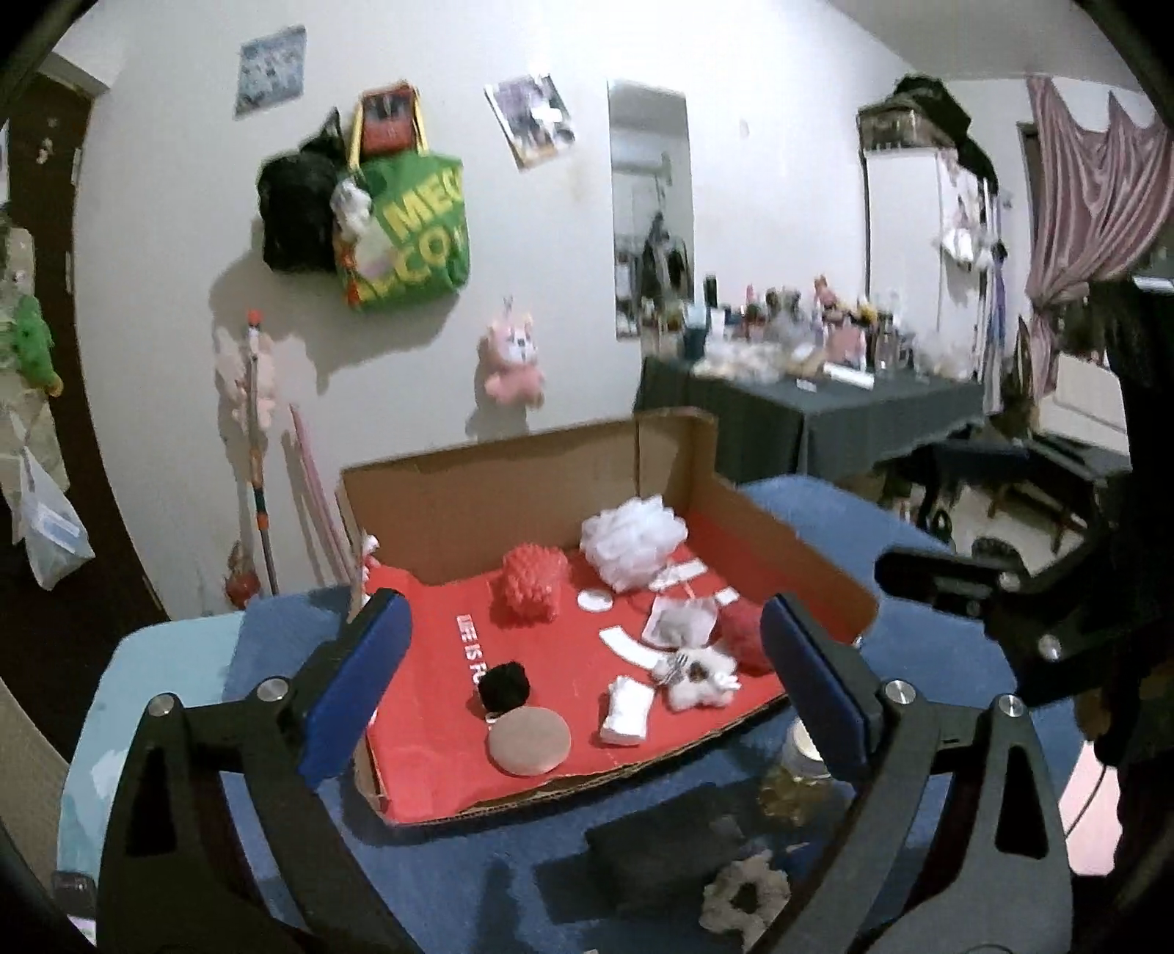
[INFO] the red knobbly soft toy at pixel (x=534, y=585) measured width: 0.054 m
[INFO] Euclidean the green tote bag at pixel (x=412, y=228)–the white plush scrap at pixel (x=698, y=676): 1.017 m
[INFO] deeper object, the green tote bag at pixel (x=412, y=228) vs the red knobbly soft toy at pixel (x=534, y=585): the green tote bag
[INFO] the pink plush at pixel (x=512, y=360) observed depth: 1.156 m
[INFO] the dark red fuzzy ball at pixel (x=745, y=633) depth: 0.313 m
